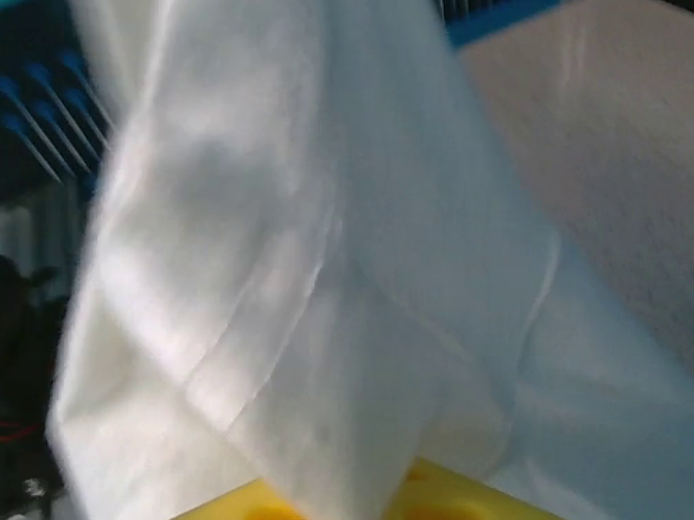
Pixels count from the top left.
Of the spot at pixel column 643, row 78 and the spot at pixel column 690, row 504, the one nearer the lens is the spot at pixel column 690, row 504.
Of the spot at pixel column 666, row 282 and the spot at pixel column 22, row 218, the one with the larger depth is the spot at pixel column 22, row 218.
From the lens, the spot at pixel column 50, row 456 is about 16 inches away.
